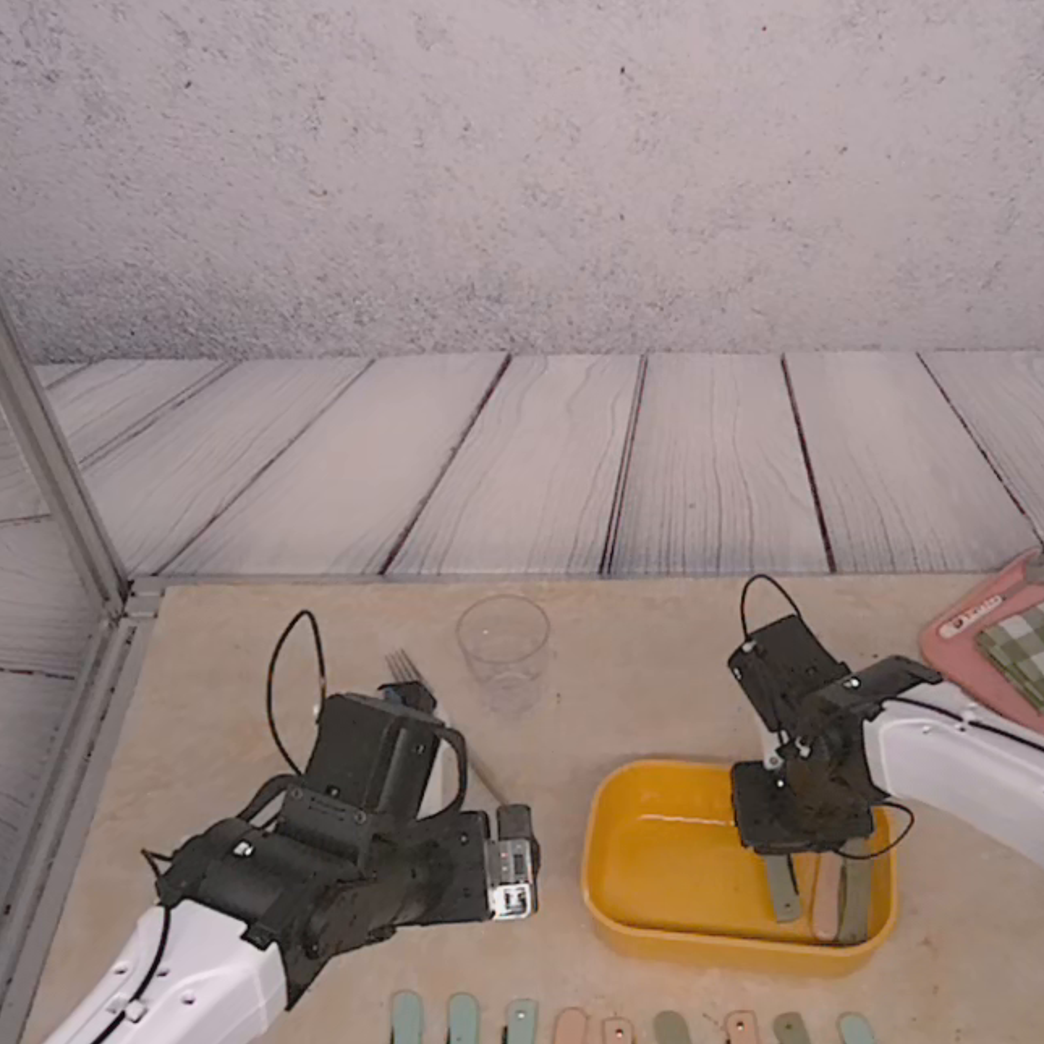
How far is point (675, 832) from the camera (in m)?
1.041
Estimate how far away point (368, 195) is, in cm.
96.8
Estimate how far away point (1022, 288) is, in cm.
103.4
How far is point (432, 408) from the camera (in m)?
1.117
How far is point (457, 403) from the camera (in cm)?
111.8
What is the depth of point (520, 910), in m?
0.731
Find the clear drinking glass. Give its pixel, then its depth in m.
(505, 664), 1.147 m
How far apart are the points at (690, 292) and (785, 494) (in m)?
0.242
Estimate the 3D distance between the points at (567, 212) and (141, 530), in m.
0.547
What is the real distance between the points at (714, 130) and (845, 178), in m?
0.112
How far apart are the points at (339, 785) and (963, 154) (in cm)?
69.8
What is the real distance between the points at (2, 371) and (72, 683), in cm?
31.7
